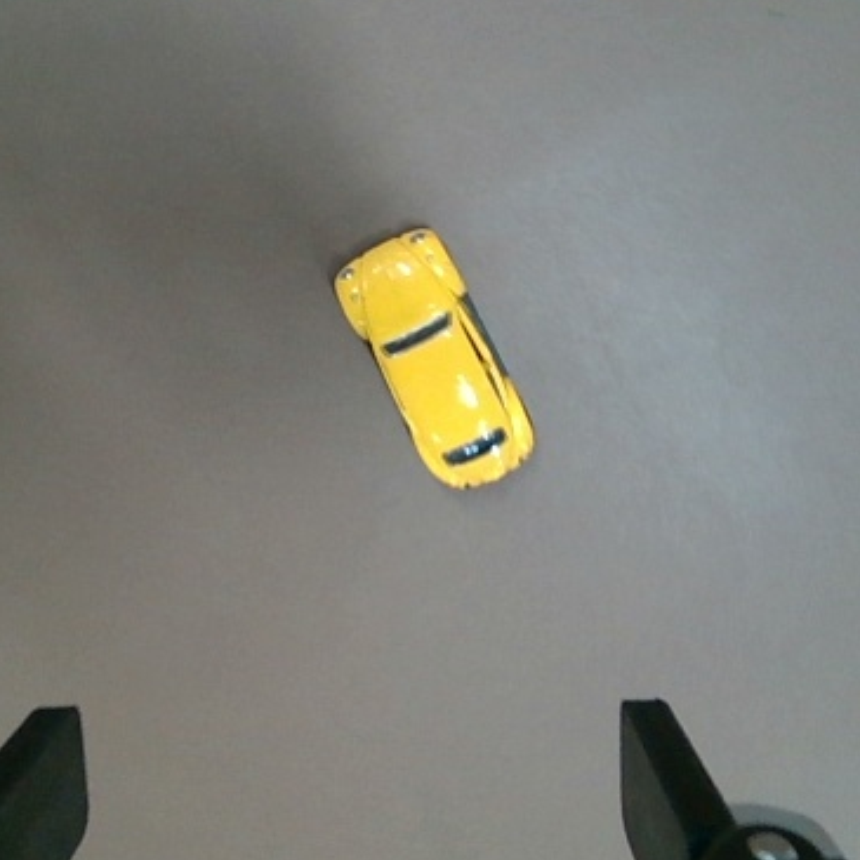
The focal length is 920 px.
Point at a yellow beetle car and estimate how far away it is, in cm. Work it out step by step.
Pixel: (401, 290)
Endpoints: (376, 245), (499, 476)
Size in pixels = √((499 - 376)² + (476 - 245)²) = 262 px
Physical size ≈ 9.9 cm
Depth = focal length × physical size / size in pixels = 920 × 9.9 / 262 = 34.8 cm
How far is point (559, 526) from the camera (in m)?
0.384
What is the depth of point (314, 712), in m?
0.406
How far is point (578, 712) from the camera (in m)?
0.397
